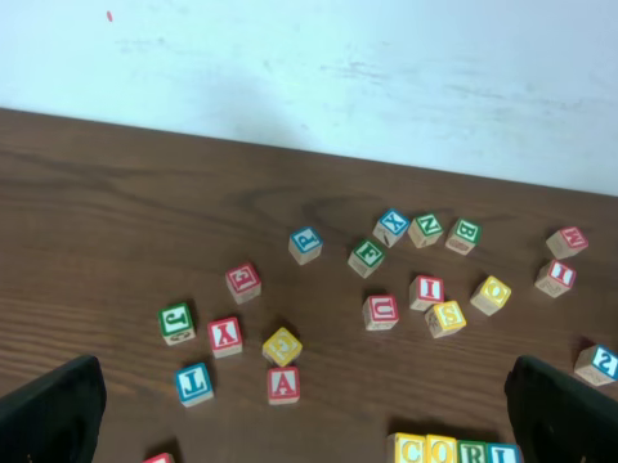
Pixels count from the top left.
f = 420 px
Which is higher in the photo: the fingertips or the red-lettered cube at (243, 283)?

In the photo, the red-lettered cube at (243, 283) appears higher than the fingertips.

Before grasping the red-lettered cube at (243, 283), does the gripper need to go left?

yes

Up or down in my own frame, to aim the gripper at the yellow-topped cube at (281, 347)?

Move down.

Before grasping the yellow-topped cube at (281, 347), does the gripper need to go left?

yes

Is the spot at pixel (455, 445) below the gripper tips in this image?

Yes.

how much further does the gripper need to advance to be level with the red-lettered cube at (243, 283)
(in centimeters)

It's 31.6 cm.

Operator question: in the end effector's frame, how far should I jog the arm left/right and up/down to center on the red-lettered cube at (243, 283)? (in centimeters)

It's 6.5 cm to the left and 18.1 cm down in the gripper's frame.

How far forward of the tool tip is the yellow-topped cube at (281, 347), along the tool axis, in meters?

About 0.261 m.

